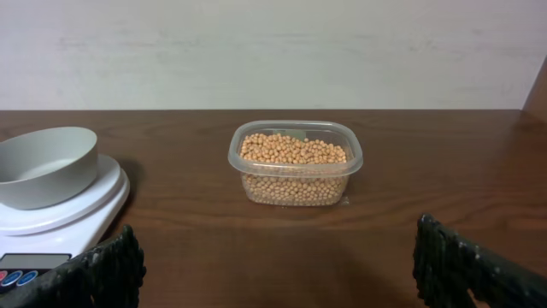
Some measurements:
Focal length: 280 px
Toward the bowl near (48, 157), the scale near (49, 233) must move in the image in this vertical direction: up.
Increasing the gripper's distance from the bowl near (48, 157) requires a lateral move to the right.
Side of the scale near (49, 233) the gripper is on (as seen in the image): right
